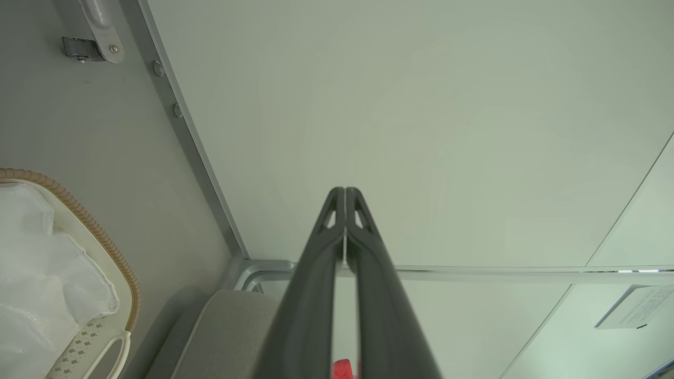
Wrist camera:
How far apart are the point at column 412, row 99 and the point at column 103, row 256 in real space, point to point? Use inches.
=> 24.2
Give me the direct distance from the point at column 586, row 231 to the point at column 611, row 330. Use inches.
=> 23.7
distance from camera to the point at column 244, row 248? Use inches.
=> 34.9
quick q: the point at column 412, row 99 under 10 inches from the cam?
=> No.
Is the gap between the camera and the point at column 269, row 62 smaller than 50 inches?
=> Yes.
